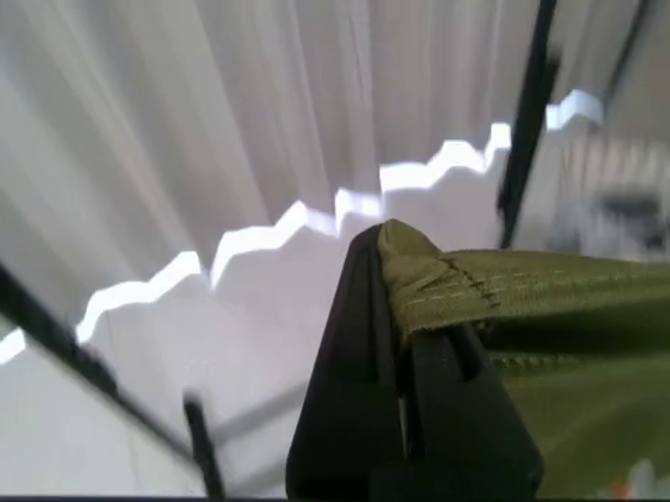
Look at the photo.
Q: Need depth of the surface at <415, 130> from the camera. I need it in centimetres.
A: 142.7
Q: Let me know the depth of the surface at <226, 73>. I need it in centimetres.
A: 106.1
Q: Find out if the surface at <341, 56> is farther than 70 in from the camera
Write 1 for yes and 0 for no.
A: 0
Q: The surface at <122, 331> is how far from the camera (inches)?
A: 50.9
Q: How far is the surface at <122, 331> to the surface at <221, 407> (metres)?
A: 0.413
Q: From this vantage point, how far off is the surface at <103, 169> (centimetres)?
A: 109.3
